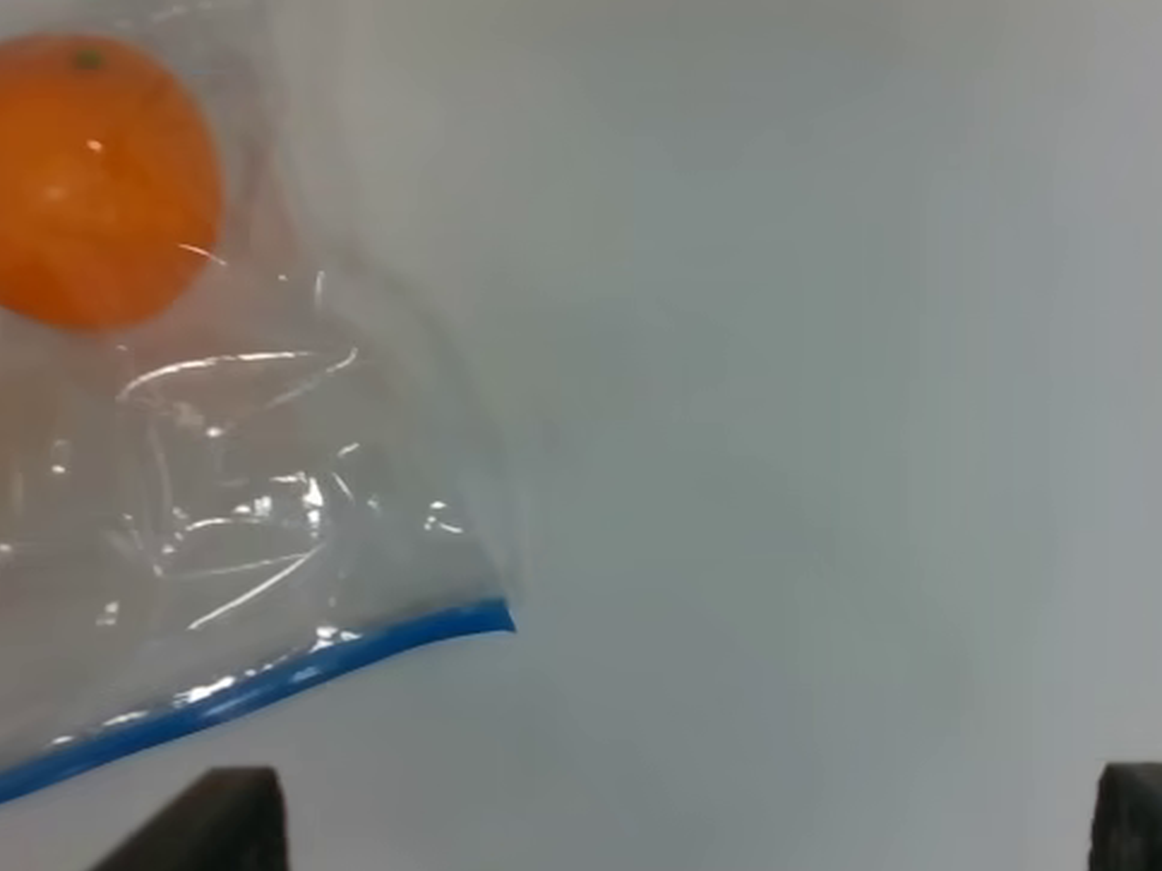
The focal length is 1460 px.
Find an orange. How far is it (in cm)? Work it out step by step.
Position in the image: (70, 154)
Endpoints: (73, 37), (73, 327)
Size in pixels = 327 - 37 = 290 px
Real size: about 7.7 cm
Depth = focal length * real size / size in pixels = 1460 * 7.7 / 290 = 38.8 cm
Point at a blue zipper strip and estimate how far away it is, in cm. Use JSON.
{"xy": [332, 661], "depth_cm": 40.3}
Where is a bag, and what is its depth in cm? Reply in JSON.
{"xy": [166, 502], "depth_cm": 41.4}
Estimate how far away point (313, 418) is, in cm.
42.0
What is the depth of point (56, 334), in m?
0.42
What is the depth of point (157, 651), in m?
0.40
